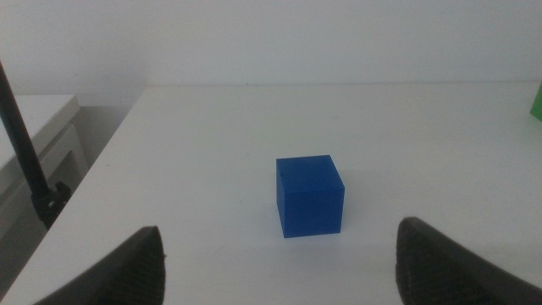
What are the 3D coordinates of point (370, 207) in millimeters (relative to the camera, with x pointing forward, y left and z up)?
(371, -97, -53)

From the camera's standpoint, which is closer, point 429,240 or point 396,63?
point 429,240

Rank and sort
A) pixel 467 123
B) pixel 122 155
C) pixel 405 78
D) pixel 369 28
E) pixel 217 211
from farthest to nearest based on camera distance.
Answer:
1. pixel 405 78
2. pixel 369 28
3. pixel 467 123
4. pixel 122 155
5. pixel 217 211

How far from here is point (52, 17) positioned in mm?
586

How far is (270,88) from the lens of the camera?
2.087 feet

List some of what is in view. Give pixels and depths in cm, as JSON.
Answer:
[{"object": "black stand", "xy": [24, 161], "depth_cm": 44.6}, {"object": "blue cube", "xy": [309, 195], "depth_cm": 30.9}]

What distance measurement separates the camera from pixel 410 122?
1.711ft

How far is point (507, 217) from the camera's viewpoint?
1.159 feet

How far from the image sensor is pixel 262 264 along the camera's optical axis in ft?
1.02

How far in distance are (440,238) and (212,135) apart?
424mm

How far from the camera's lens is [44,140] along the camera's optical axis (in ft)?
1.71

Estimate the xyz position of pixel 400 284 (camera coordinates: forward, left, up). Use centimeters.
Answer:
(11.7, -3.9, -4.0)

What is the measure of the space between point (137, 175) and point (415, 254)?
373mm

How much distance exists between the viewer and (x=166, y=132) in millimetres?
510

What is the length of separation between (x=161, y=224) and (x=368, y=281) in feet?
0.62

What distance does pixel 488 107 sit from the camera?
555 millimetres

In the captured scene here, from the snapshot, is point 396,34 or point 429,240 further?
point 396,34

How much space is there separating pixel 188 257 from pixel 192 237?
24 mm
